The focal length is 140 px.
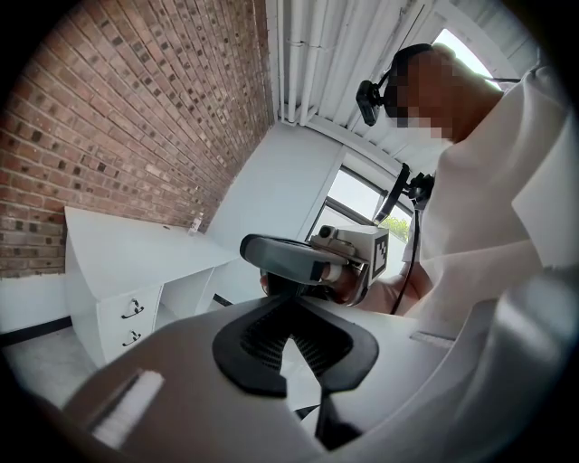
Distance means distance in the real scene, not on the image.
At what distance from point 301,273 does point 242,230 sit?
5.566 ft

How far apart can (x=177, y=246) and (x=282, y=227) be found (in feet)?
3.848

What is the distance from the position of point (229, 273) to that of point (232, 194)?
1.048 m

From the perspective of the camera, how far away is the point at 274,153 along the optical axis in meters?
1.812

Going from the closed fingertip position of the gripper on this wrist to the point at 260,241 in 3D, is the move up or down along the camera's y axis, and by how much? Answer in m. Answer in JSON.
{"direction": "up", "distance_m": 0.042}

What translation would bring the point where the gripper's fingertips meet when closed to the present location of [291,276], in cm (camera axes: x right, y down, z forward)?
(-0.7, -1.0, 1.1)

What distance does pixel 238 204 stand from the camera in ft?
5.668

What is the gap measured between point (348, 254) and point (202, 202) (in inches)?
63.30

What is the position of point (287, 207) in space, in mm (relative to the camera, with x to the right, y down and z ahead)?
(-41, -282, 1748)

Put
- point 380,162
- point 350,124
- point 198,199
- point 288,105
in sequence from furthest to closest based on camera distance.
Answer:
1. point 380,162
2. point 350,124
3. point 288,105
4. point 198,199

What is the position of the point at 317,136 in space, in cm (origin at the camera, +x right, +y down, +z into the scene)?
(41.7, -146.3, 187.6)

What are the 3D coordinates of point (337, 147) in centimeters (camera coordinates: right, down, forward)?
(73.5, -126.6, 187.1)

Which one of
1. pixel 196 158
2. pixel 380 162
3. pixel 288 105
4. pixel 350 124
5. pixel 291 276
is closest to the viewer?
pixel 291 276

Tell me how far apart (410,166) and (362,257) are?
2.673 m

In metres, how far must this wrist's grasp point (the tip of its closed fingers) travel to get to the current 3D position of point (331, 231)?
0.116

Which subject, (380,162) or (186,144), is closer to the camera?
(186,144)

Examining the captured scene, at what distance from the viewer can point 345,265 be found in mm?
157

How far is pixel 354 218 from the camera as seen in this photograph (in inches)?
86.30

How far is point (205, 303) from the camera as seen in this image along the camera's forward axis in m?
1.187

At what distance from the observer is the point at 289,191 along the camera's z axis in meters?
1.769

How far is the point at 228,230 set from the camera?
5.556 feet

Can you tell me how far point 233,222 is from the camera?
5.593 feet

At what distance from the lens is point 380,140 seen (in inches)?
64.53

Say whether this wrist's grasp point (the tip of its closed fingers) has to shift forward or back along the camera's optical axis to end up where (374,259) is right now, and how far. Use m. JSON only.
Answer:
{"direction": "forward", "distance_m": 0.040}

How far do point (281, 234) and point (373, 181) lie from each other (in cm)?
200.2

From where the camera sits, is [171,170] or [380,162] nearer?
[171,170]

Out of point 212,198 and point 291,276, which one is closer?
point 291,276
